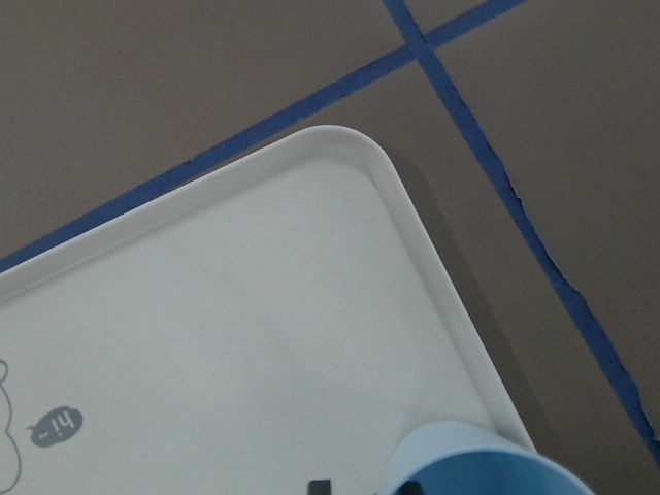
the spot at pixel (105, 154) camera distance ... 0.256 metres
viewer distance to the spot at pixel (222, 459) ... 0.229 metres
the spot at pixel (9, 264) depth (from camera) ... 0.253 metres
